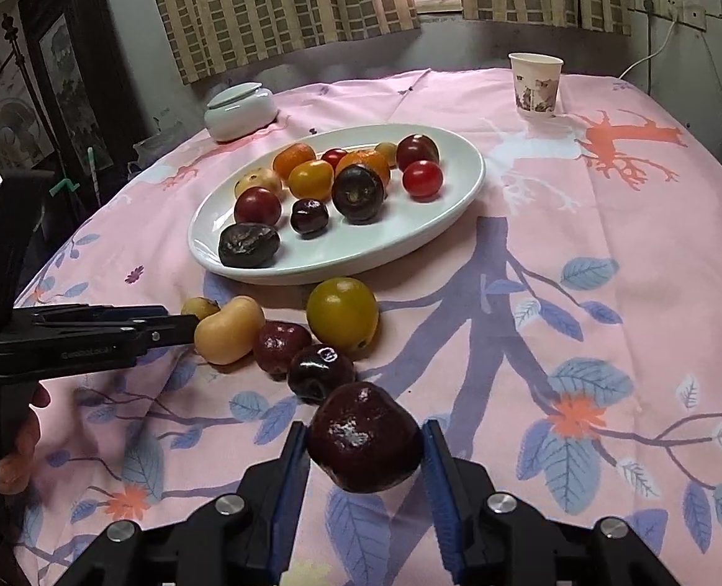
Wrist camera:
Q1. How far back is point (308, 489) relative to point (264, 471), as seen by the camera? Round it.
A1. The camera's distance to point (308, 489) is greater than its distance to point (264, 471) by 6 cm.

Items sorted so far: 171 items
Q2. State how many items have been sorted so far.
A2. 171 items have been sorted so far.

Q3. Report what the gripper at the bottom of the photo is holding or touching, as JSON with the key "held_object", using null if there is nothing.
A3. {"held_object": "dark red round fruit"}

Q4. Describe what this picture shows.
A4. A gripper is at work over a table with a pink tree-patterned cloth, where a white oval plate of colourful fruits sits behind a few more fruits, with a paper cup and a lidded white pot further back.

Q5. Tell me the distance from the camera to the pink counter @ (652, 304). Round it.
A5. The estimated depth of the pink counter @ (652, 304) from the camera is 18 cm.

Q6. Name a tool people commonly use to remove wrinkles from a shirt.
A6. A clothes iron

